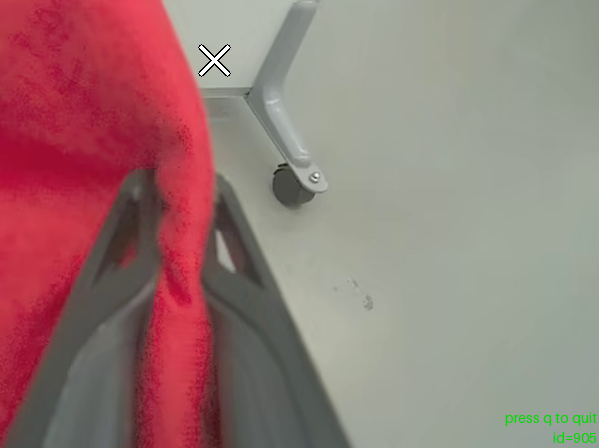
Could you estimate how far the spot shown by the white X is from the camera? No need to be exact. About 0.91m
